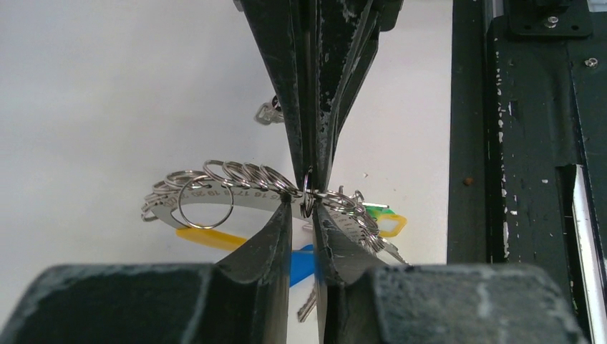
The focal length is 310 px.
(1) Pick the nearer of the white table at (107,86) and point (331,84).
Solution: Point (331,84)
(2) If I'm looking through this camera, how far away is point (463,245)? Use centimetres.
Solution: 25.0 cm
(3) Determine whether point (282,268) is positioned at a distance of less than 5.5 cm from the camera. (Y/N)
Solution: N
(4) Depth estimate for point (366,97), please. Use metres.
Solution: 0.307 m
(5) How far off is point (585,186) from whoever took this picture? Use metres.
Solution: 0.237 m
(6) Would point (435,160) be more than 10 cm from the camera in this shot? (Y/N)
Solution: Y
